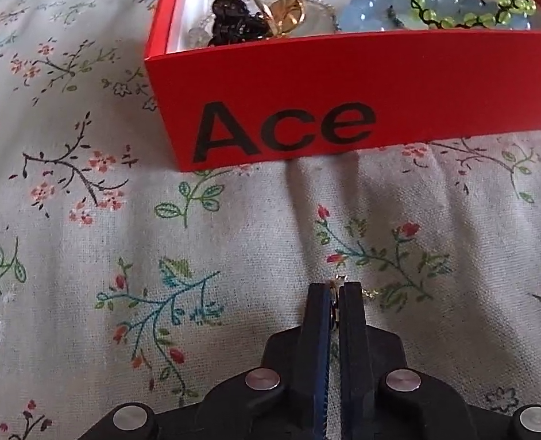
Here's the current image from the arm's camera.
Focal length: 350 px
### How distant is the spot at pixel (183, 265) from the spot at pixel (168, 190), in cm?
3.5

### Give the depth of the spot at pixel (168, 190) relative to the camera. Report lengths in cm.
16.5

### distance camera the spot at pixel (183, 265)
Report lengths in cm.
14.7

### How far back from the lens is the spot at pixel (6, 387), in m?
0.121

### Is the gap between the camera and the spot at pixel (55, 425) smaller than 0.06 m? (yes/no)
No.

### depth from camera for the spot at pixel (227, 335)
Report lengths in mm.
134

